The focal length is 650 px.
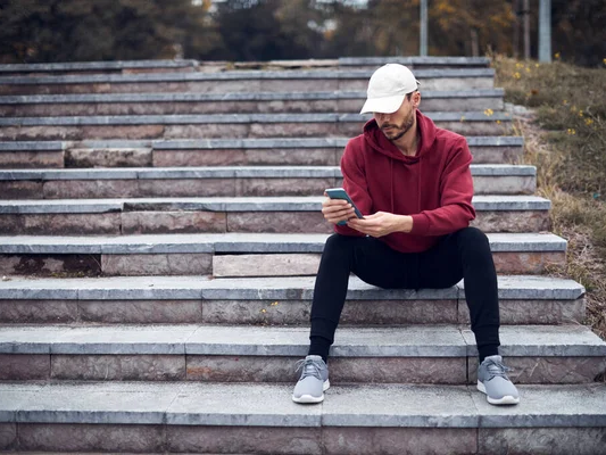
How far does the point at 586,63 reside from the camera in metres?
13.8

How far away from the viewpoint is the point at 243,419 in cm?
278

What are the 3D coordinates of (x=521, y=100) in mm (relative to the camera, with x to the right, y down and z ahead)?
(1970, -1145, 5869)

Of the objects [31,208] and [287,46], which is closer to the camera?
[31,208]

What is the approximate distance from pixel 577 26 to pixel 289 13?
11076 mm

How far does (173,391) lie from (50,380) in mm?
660

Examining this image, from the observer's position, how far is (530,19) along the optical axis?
15.8 meters

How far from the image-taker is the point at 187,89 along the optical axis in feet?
20.0

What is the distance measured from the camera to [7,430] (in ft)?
9.38

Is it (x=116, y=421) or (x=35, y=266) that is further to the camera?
(x=35, y=266)

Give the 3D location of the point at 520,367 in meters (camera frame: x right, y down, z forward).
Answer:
(1.00, 0.65, 3.01)

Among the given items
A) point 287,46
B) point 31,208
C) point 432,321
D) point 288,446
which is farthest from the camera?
point 287,46

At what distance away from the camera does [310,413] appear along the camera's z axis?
2753 millimetres

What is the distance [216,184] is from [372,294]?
65.4 inches

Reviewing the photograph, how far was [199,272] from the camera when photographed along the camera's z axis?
3792mm

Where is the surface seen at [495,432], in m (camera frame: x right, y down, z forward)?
(0.80, 0.86, 2.72)

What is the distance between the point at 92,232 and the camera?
416 cm

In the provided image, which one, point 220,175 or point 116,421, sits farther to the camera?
point 220,175

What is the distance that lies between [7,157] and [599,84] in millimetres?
5216

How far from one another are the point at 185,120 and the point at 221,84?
0.97m

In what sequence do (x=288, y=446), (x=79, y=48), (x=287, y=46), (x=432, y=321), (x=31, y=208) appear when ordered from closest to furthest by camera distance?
(x=288, y=446)
(x=432, y=321)
(x=31, y=208)
(x=79, y=48)
(x=287, y=46)

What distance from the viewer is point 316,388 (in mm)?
2846

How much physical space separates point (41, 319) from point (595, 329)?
291 centimetres
